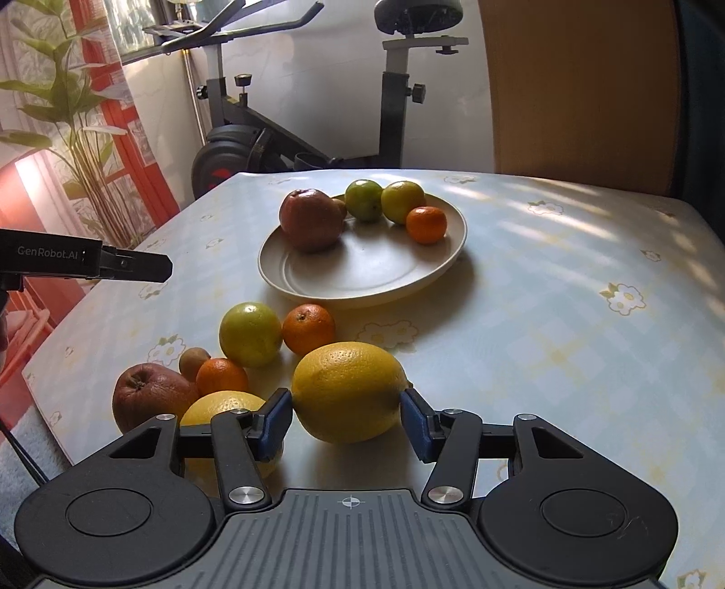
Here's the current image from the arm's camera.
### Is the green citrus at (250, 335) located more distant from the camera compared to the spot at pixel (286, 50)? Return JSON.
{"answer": false}

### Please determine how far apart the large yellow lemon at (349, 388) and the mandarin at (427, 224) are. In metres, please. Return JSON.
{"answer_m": 0.226}

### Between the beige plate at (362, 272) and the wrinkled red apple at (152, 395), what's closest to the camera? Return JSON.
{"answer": "wrinkled red apple"}

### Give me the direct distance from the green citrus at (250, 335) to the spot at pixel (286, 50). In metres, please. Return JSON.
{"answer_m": 1.280}

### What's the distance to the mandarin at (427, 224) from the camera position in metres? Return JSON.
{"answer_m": 0.311}

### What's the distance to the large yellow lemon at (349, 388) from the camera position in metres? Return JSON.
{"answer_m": 0.133}

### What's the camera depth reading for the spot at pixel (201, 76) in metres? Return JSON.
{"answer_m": 1.113}

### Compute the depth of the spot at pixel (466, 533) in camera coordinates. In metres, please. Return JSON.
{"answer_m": 0.048}

